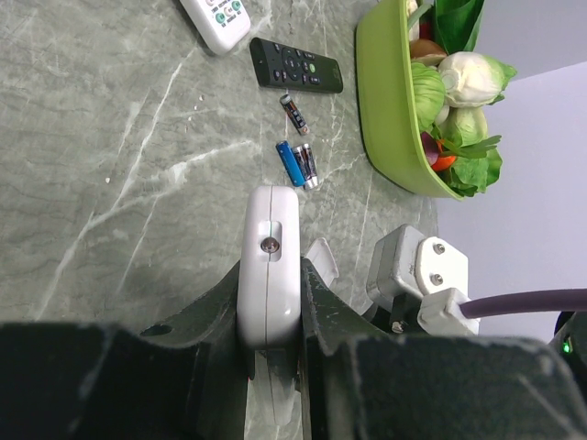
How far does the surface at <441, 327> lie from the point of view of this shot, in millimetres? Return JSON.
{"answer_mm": 165}

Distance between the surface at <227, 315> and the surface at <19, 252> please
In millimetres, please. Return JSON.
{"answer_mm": 120}

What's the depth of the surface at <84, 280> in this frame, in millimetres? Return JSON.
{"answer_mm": 172}

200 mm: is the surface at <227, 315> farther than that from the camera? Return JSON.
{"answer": false}

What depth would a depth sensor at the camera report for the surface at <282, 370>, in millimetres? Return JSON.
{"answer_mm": 107}

